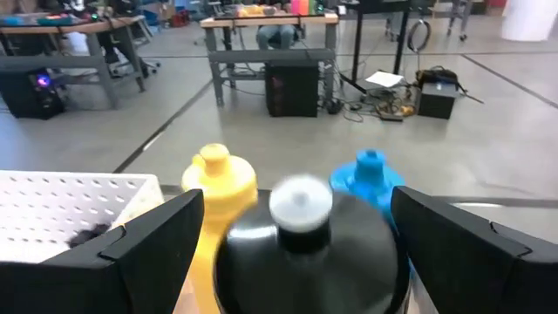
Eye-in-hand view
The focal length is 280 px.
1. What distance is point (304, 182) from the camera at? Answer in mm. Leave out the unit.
96
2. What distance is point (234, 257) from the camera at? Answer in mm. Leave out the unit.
94
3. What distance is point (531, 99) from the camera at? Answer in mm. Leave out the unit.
2851
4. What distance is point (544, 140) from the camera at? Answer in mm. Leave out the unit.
2213
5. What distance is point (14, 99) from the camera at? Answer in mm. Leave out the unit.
2772
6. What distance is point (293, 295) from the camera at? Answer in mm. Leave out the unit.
82
